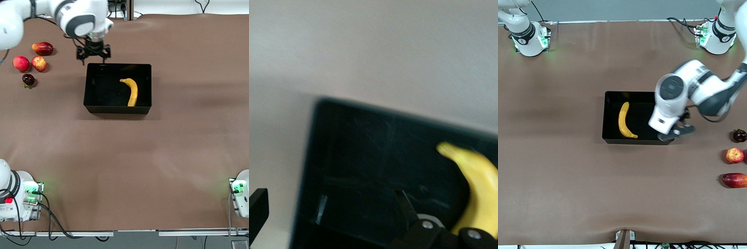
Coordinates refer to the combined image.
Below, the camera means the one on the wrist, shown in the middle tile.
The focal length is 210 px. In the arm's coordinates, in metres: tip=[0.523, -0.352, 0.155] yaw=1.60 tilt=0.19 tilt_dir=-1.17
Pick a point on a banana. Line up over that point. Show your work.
Banana: pixel (483, 195)
Going straight down, the gripper lands at: (354, 146)
Error right in the picture ≈ 0.168 m
Error up in the picture ≈ -0.050 m
Picture right, in the arm's axes = (cos(yaw), sin(yaw)) = (cos(1.60), sin(1.60)) = (-0.029, 1.000)
Picture up, in the arm's axes = (-sin(yaw), cos(yaw)) = (-1.000, -0.029)
Move = error right × picture right + error up × picture up = 0.168 × (-0.029, 1.000) + (-0.050) × (-1.000, -0.029) = (0.045, 0.169) m
Goal = tip + move = (0.523, -0.352) + (0.045, 0.169) = (0.568, -0.183) m
Length of the move = √(0.045² + 0.169²) = 0.175 m
Lined up before moving (within 0.02 m)? 0.175 ≥ 0.02, so no
